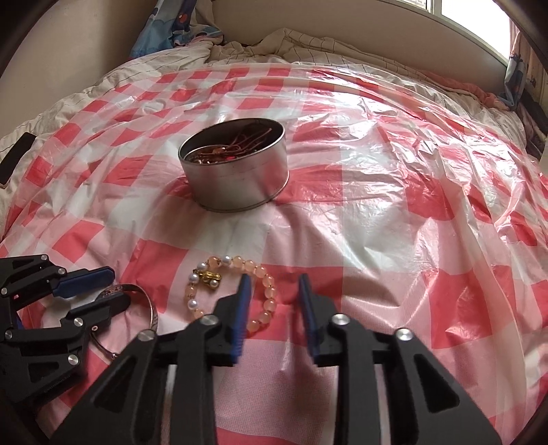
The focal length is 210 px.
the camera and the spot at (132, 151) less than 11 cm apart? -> No
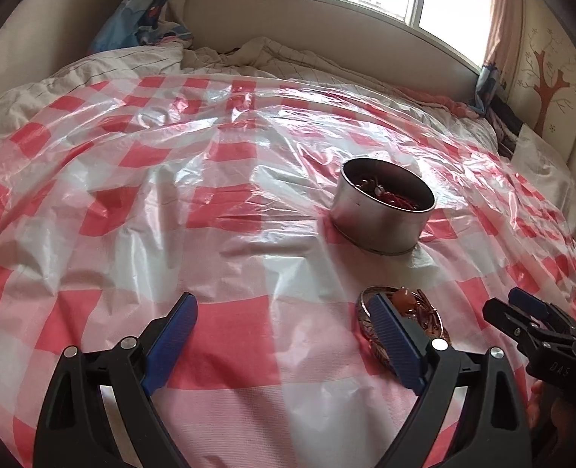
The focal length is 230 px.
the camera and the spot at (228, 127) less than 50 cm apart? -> Yes
